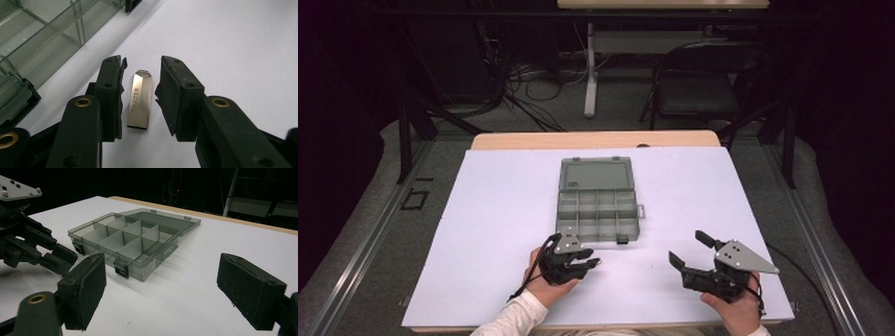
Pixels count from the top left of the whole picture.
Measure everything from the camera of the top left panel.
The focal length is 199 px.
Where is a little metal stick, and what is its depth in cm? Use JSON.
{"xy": [140, 100], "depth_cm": 12.2}
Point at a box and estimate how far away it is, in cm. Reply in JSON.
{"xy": [4, 31], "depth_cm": 14.3}
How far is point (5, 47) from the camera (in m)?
0.14
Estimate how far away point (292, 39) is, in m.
0.16
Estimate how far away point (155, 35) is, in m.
0.15
